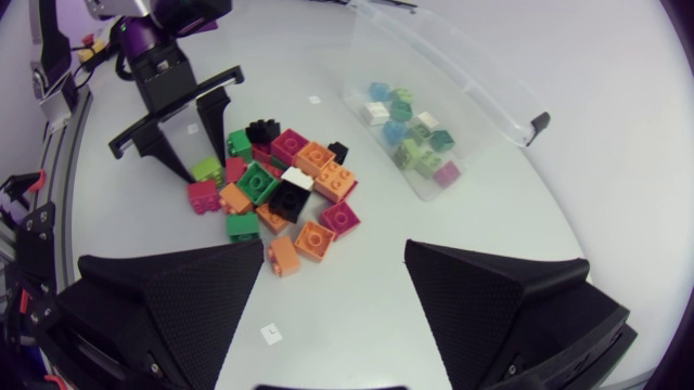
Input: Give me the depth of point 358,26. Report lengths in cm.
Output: 28.6 centimetres
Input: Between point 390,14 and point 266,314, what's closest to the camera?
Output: point 266,314
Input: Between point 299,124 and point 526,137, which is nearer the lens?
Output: point 526,137
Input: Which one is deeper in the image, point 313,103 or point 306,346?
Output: point 313,103
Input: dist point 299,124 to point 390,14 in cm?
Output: 22.8 centimetres
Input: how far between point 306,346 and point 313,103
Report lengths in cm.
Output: 34.2 centimetres
